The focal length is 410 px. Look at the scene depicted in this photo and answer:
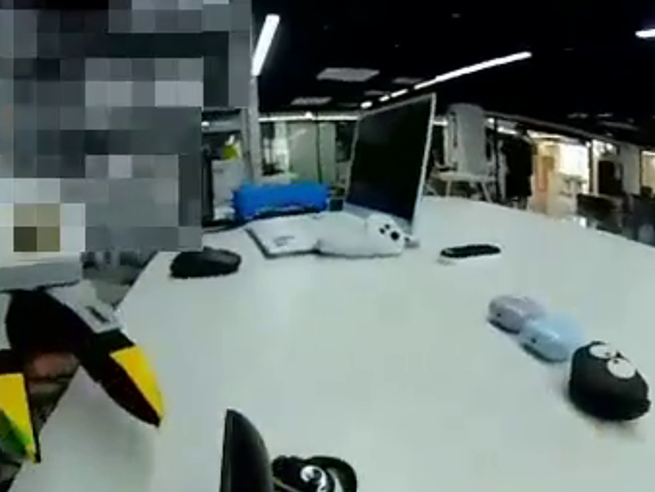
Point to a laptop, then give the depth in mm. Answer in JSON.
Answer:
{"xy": [382, 186], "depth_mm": 796}

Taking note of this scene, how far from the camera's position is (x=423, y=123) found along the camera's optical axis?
26.12 inches

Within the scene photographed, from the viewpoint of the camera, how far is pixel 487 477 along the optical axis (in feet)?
0.552

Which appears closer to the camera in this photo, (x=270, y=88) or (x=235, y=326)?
(x=235, y=326)

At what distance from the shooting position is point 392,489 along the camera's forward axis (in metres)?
0.164

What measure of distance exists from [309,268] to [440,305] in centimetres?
20.8

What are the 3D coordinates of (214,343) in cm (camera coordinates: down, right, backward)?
(8.0, -9.4, -32.2)

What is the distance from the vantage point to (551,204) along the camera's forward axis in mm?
4950

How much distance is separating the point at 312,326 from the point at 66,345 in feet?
0.684

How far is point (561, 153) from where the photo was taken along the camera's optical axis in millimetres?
4898

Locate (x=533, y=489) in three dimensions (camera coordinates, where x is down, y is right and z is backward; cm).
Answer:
(11.1, 10.7, -15.6)

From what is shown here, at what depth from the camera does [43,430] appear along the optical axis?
0.620 ft

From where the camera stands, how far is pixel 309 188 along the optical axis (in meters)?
1.174

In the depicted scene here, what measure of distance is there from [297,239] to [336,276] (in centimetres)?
18.0

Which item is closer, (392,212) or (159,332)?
(159,332)

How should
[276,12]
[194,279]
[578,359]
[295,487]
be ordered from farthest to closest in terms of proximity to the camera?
[276,12] > [194,279] > [578,359] > [295,487]

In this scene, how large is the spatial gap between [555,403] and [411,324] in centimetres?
15.7

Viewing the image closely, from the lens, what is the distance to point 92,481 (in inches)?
6.08
